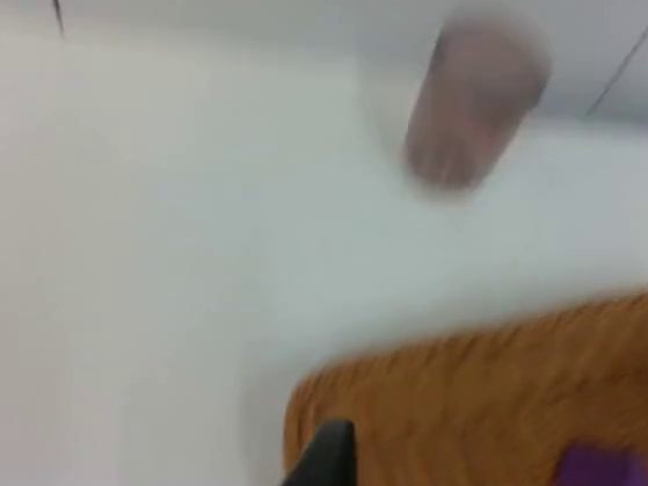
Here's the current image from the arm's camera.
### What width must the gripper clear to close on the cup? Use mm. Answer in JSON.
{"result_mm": 69}

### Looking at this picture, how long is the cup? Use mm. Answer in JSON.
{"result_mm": 118}

